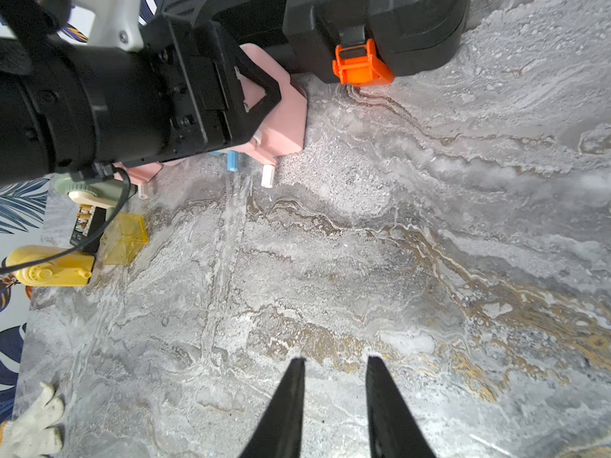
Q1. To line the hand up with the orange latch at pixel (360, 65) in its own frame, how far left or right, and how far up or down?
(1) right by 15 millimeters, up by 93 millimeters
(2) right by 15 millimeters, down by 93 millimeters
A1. (1) right by 15 millimeters, up by 93 millimeters

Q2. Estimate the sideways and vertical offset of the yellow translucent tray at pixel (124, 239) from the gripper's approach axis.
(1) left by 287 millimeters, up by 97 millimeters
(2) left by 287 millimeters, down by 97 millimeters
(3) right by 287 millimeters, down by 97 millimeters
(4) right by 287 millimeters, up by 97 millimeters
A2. (2) left by 287 millimeters, down by 97 millimeters

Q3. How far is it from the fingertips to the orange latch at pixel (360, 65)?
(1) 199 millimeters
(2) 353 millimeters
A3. (1) 199 millimeters

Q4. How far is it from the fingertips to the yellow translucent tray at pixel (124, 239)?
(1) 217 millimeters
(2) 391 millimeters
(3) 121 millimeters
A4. (2) 391 millimeters

